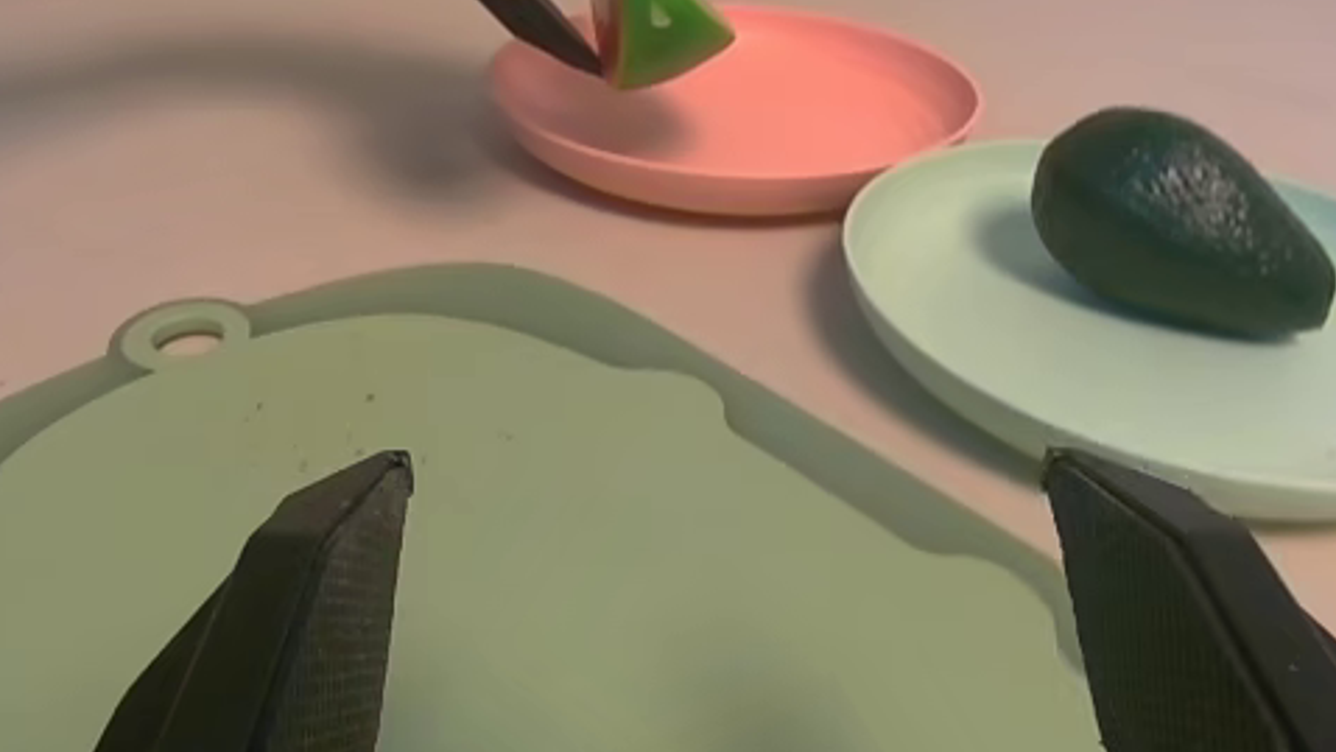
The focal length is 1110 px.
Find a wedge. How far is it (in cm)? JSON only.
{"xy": [669, 18], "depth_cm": 35.2}
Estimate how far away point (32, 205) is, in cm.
38.6
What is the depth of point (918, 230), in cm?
37.3
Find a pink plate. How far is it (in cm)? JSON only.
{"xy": [795, 116], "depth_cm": 45.3}
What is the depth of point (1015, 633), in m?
0.25
